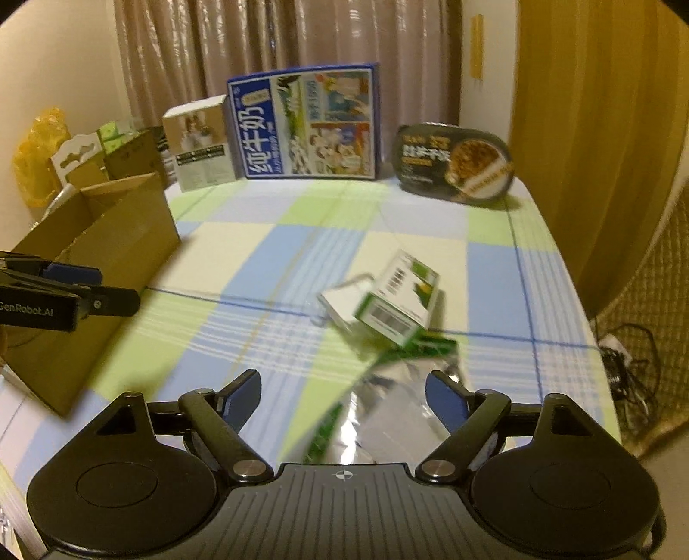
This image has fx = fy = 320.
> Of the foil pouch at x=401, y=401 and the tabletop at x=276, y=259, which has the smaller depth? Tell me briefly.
The foil pouch sits closer.
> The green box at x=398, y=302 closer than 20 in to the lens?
yes
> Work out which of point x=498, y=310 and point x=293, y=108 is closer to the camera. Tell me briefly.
Point x=498, y=310, it seems.
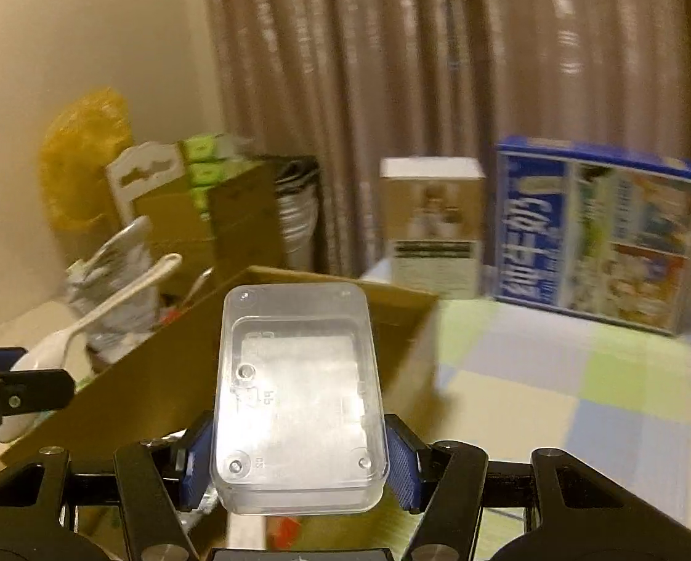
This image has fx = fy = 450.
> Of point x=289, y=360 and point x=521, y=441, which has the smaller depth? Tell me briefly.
Point x=289, y=360 sits closer.
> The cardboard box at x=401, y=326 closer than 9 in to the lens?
no
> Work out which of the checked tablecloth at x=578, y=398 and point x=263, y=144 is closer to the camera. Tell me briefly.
The checked tablecloth at x=578, y=398, it seems.
